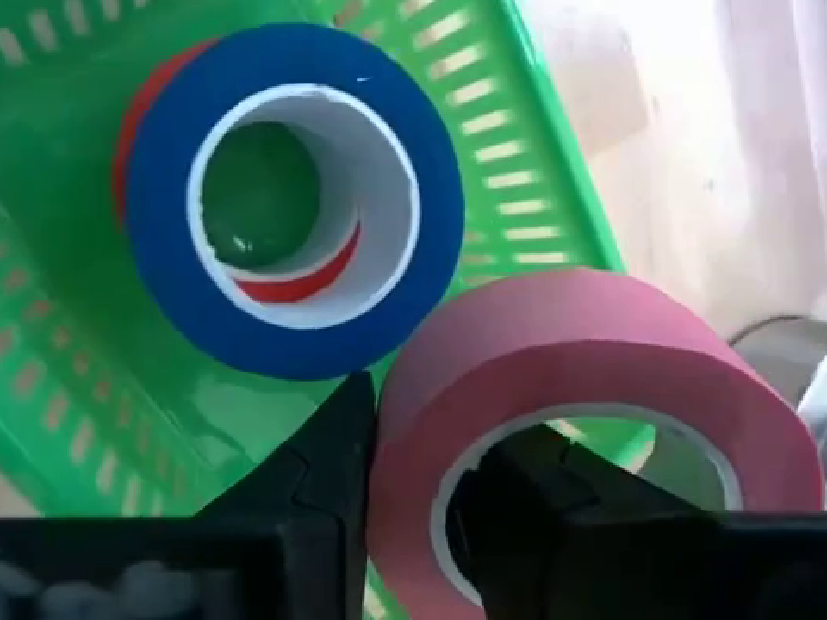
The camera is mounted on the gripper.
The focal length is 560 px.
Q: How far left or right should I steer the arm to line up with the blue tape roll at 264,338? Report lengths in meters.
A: Roughly 0.03m left.
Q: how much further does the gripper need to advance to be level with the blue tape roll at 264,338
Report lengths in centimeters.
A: About 1cm.
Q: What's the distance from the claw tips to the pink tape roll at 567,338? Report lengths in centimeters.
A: 4cm from the fingertips.
